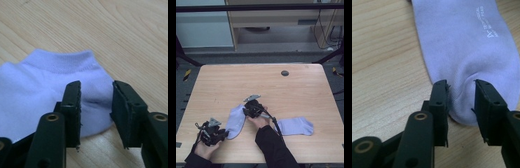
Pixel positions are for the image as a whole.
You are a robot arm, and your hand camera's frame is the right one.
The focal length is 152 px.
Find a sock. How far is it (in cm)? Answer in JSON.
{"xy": [465, 38], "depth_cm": 10.9}
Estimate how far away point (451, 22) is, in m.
0.13
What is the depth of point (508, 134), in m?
0.07
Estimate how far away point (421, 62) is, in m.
0.12
